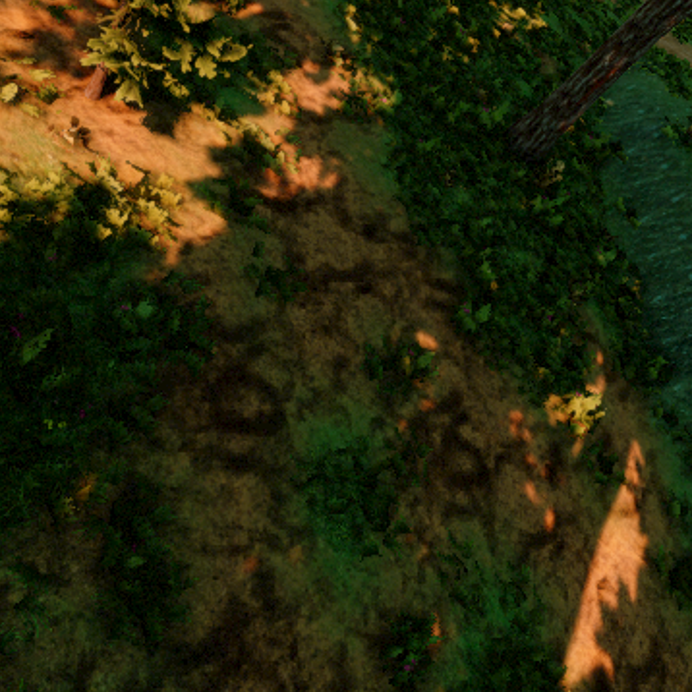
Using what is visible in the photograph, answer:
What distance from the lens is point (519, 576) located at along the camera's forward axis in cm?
730

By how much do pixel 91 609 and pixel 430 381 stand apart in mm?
4820

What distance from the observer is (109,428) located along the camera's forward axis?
5.21m

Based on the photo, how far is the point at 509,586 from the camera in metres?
7.17

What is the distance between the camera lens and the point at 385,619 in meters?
6.05

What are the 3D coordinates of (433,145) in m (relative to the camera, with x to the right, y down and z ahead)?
(1.50, -3.38, 10.38)

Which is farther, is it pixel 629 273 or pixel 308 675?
pixel 629 273

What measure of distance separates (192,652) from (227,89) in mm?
6764

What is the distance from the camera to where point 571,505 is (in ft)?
27.9

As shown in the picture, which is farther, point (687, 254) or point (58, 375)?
point (687, 254)

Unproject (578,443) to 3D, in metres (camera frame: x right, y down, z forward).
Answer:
(3.52, 1.46, 9.16)

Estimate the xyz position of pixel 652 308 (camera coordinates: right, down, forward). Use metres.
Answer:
(5.89, -0.73, 11.61)

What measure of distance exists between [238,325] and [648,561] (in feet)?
22.3

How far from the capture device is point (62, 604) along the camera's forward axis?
14.6 ft

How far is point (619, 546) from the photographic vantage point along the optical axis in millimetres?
8600

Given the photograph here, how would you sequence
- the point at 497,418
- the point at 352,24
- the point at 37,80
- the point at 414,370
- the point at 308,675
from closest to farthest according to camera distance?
1. the point at 308,675
2. the point at 37,80
3. the point at 414,370
4. the point at 497,418
5. the point at 352,24

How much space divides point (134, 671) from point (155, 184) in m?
4.76

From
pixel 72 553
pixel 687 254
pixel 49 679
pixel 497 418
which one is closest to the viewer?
pixel 49 679

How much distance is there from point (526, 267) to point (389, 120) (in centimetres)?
335

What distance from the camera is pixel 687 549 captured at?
9284mm

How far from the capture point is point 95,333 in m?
5.61

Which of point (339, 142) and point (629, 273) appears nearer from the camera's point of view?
point (339, 142)

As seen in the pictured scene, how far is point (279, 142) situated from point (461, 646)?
6601 mm
